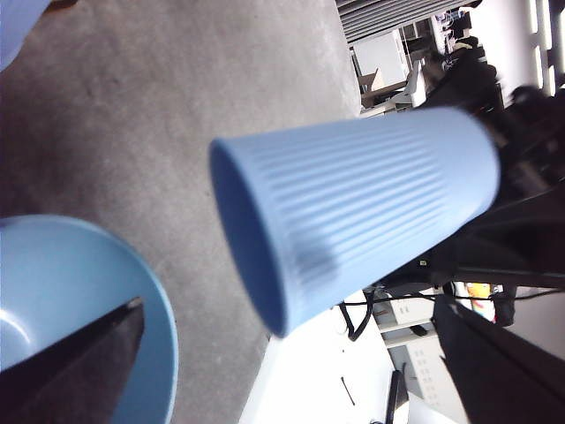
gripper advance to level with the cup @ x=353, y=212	1.1 cm
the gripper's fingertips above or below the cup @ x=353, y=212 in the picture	below
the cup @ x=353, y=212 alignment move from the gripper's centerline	1.9 cm right, 2.8 cm up
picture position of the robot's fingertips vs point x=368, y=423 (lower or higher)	higher
